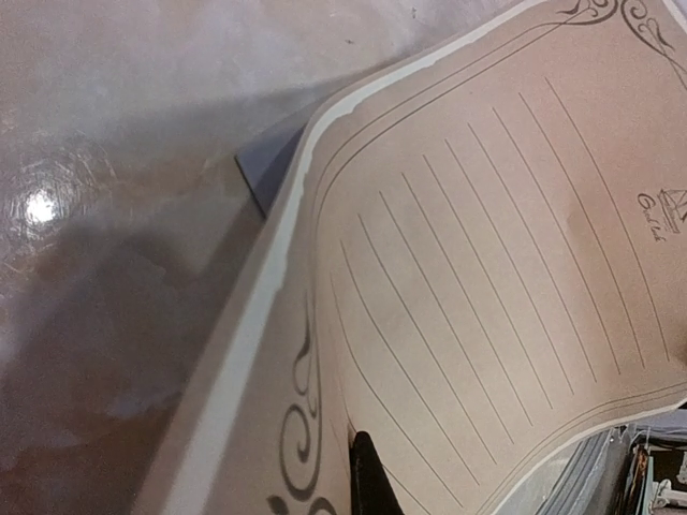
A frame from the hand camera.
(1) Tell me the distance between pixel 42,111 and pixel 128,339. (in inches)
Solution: Roughly 1.9 in.
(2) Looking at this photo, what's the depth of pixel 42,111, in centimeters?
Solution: Close to 5.4 cm.
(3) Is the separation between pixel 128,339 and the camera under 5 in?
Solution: yes
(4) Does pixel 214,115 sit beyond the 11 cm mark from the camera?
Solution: no
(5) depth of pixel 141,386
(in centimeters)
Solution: Depth: 6.6 cm.
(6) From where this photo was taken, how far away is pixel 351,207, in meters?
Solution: Close to 0.104 m.
